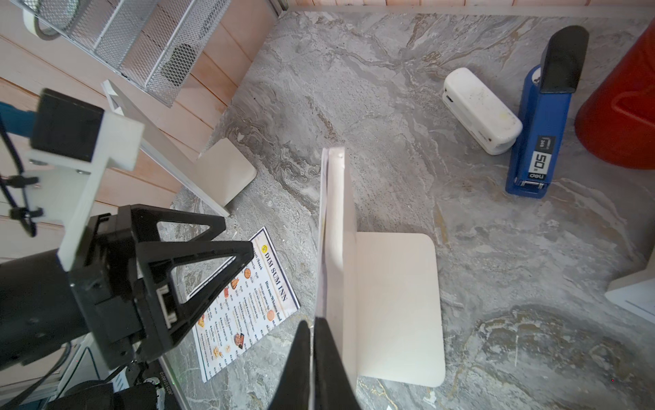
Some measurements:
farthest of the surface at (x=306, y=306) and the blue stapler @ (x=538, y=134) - the surface at (x=306, y=306)
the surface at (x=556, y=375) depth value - 20 cm
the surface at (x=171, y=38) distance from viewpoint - 38 cm
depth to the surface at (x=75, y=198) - 14 cm
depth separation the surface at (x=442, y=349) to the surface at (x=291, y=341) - 8 cm
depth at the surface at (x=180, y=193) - 54 cm
